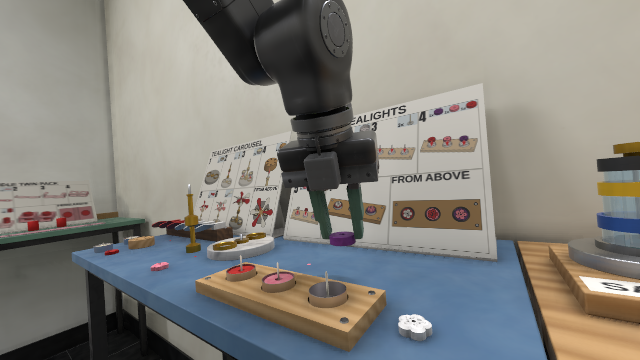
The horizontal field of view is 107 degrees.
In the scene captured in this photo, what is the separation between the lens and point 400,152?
479 mm

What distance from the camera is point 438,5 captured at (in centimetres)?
51.2

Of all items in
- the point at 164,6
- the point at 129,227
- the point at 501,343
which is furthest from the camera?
the point at 129,227

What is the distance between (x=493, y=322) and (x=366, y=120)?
0.43 m

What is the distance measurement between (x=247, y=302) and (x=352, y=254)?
22.1cm

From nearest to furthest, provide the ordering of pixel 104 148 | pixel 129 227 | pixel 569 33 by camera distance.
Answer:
pixel 569 33 → pixel 129 227 → pixel 104 148

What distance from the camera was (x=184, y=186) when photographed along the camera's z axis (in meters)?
1.18

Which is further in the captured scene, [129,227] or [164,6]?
[129,227]

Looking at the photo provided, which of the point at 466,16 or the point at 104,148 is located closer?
the point at 466,16

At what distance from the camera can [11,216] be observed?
1.25 meters

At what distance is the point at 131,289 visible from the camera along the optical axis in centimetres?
37.5

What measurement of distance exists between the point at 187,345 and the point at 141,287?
1173 mm

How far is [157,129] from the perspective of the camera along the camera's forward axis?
1.34 metres

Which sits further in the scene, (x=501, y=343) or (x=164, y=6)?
(x=164, y=6)

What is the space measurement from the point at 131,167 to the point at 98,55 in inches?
36.51

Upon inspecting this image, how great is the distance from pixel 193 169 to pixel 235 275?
967 millimetres

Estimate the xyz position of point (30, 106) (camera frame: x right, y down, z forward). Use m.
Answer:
(-1.783, -0.453, 1.487)

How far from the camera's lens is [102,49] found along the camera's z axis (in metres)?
1.79

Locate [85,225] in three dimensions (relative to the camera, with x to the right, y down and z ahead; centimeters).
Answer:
(-124.0, 24.1, 127.7)

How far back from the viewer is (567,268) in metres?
0.26

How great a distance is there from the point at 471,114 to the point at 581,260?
0.850 ft

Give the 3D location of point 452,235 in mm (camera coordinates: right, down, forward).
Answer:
(210, 88, 382)

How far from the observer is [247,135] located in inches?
35.10
